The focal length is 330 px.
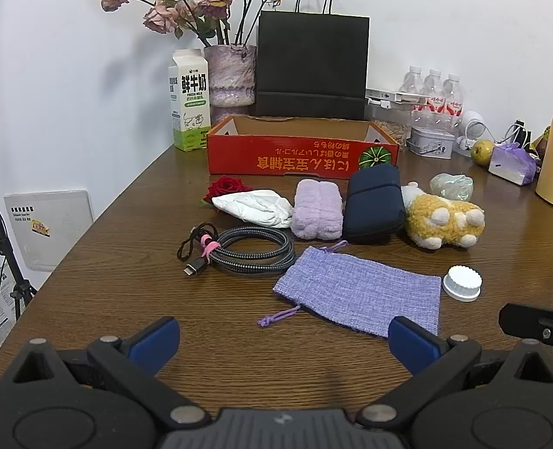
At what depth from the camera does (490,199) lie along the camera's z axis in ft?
1.697

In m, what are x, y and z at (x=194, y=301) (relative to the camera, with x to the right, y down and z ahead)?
(-0.071, 0.066, 0.273)

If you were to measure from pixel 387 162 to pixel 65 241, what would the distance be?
1.071 meters

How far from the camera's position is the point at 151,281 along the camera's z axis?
295mm

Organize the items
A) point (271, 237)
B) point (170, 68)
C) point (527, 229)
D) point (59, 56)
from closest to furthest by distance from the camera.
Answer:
point (271, 237) < point (527, 229) < point (170, 68) < point (59, 56)

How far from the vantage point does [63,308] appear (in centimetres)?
25.2

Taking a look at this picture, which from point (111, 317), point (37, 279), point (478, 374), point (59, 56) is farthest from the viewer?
point (37, 279)

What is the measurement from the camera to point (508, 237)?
0.387 m

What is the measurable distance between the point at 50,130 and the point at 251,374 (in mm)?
1021

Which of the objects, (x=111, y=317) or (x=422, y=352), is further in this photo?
(x=111, y=317)

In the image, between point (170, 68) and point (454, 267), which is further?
point (170, 68)

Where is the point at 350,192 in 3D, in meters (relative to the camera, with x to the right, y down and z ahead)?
(0.093, -0.041, 0.406)

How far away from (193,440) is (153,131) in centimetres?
92.5

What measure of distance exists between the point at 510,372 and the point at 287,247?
264 millimetres

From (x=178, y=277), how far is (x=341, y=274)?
0.512ft

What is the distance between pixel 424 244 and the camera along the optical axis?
1.123ft

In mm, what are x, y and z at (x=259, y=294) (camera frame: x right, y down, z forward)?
(-15, 61, 282)

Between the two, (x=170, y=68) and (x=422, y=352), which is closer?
(x=422, y=352)

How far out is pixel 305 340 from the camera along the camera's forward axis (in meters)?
0.235

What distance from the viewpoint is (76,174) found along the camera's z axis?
2.965ft

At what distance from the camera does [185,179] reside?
545 mm

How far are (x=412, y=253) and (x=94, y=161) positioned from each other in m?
0.924

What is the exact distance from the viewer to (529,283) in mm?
290
